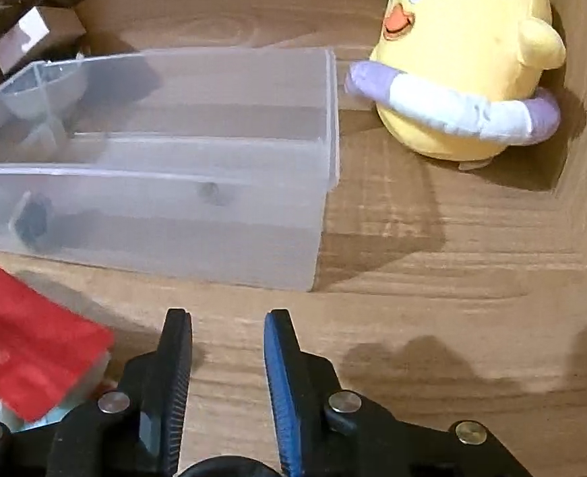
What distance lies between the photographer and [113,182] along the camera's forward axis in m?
0.172

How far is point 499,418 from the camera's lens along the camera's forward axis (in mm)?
164

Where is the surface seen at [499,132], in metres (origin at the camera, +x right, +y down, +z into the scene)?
(0.120, -0.058, 0.212)

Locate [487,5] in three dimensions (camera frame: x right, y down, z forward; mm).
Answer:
(123, -135, 202)

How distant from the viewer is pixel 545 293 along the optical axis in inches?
8.46

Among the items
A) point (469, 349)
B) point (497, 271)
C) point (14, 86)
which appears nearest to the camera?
point (469, 349)

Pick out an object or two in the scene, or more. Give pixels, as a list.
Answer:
- clear bin (123,205)

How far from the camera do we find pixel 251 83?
297mm

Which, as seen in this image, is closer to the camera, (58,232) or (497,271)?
(58,232)

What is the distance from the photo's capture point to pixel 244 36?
37.2cm

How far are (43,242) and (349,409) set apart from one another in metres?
0.212

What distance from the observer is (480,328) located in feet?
0.657

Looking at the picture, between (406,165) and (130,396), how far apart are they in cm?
26.9

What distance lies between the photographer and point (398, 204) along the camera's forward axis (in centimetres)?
27.1

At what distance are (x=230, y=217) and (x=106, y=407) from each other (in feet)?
0.388

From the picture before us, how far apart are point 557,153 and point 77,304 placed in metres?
0.348

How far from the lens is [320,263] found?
234 millimetres
